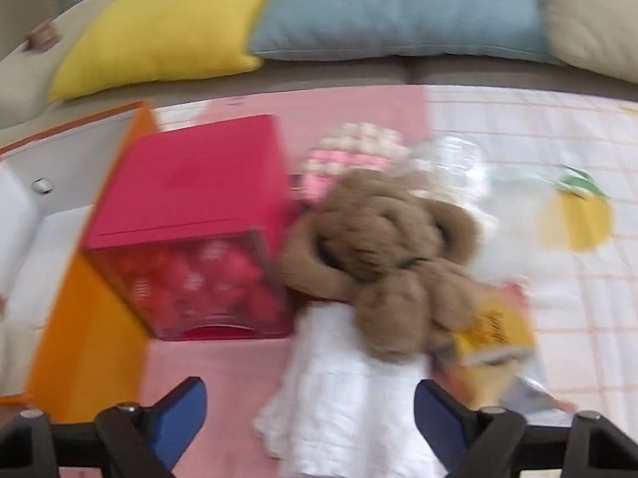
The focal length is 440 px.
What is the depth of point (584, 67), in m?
0.449
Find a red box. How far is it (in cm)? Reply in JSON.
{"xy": [195, 221], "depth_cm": 24.3}
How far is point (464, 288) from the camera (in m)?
0.246
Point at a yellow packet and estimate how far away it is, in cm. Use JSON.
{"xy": [492, 339], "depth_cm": 25.2}
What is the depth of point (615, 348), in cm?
26.7
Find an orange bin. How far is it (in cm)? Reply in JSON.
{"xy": [95, 327], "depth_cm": 26.3}
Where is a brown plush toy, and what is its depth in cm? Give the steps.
Pixel: (389, 262)
Edges: (319, 200), (466, 324)
Apparent size = √((466 - 319)² + (324 - 200)²) = 192 px
Actual size ≈ 12.1 cm
Distance = focal length · actual size / apparent size = 440 · 12.1 / 192 = 27.7 cm
